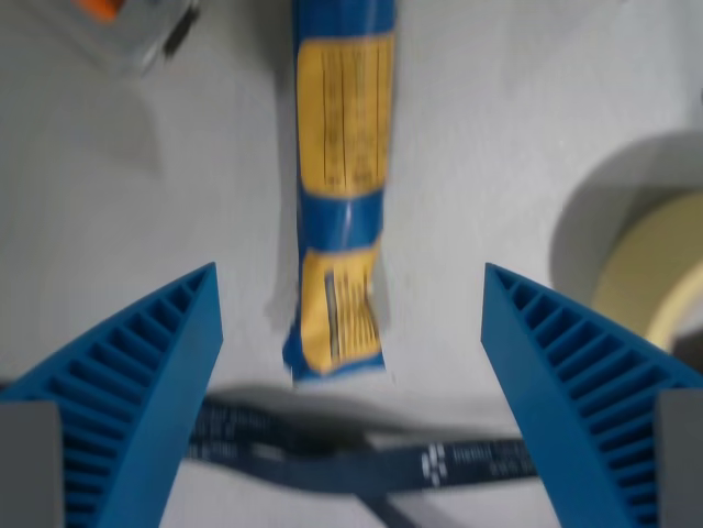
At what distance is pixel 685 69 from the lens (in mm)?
247

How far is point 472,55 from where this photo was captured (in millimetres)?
244

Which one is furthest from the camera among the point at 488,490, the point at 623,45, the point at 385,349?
the point at 488,490

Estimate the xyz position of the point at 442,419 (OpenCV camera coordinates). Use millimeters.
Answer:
(40, 67, 302)

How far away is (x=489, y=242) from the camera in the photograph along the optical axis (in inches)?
10.68

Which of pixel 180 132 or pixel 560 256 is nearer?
pixel 180 132

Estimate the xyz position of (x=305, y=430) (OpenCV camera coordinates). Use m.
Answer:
(-0.022, 0.072, 0.301)

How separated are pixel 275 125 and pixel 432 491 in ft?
0.557

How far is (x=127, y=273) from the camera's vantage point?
0.898ft

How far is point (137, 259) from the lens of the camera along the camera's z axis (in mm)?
271

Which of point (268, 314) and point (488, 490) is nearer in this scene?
point (268, 314)

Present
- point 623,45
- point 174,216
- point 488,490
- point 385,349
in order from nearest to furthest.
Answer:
point 623,45
point 174,216
point 385,349
point 488,490

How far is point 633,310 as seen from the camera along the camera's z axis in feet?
0.805

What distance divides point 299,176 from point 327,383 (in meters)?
0.103

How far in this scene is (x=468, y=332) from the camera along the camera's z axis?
0.939ft

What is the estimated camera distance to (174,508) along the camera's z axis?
31.9 cm

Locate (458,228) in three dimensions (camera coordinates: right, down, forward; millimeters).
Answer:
(42, -17, 269)

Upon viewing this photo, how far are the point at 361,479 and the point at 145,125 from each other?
17.1 centimetres

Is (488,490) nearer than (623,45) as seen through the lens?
No

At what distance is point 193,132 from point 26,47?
0.065 meters

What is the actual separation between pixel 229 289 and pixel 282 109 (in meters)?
0.078

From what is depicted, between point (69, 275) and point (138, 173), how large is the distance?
54 mm

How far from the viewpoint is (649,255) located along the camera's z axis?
0.815ft
